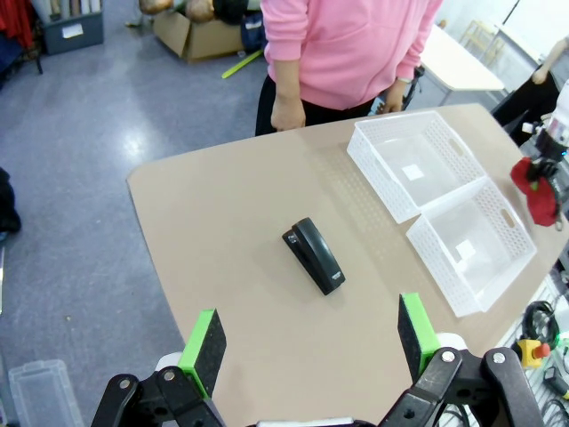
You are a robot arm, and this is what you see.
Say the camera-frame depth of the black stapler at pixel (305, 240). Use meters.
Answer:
I'd estimate 0.469 meters.
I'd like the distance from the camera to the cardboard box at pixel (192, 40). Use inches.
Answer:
74.6 inches, roughly.
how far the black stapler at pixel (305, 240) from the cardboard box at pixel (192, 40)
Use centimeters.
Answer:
They're about 200.1 centimeters apart.
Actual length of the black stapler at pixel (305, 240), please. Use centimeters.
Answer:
It's 11.2 centimeters long.
